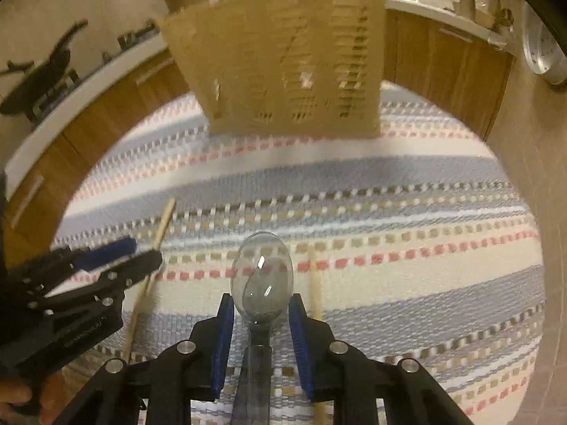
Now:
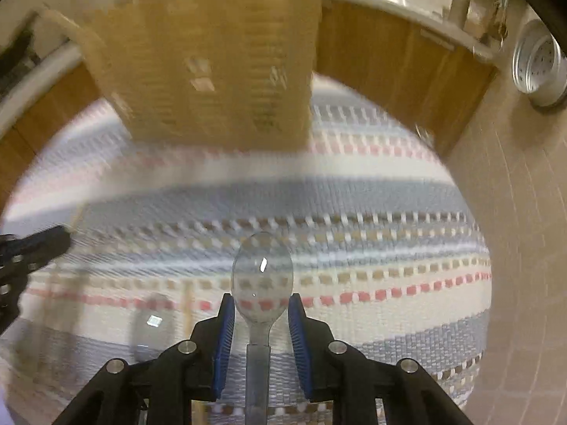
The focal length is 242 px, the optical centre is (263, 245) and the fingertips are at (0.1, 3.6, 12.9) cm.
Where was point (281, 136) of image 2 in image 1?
[359, 123]
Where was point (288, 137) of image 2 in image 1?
[365, 124]
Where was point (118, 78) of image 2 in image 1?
[209, 77]
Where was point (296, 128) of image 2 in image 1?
[373, 116]
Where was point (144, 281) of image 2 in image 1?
[219, 253]
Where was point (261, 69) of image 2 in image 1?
[345, 66]
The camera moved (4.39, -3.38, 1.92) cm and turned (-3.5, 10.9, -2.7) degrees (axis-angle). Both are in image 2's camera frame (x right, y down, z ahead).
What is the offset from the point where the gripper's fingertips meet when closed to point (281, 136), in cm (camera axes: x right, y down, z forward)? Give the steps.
In image 1: (359, 123)
Lens distortion: too large to triangulate
Depth ≈ 17.6 cm
Right of the camera ≈ 1.4 cm
Down from the camera ≈ -8.6 cm
From the fingertips = (right, down, depth) - fingertips = (1.4, -8.6, 17.6) - (0.1, 3.6, 12.9) = (1.3, -12.2, 4.7) cm
Would closing now pinch that exact spot? no
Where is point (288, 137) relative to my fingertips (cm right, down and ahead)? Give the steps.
In image 1: (365, 124)
Lens distortion: too large to triangulate
Depth ≈ 17.6 cm
Right of the camera ≈ 2.0 cm
Down from the camera ≈ -8.5 cm
From the fingertips = (right, down, depth) - fingertips = (2.0, -8.5, 17.6) - (0.1, 3.6, 12.9) = (1.9, -12.1, 4.7) cm
Would closing now pinch that exact spot? no
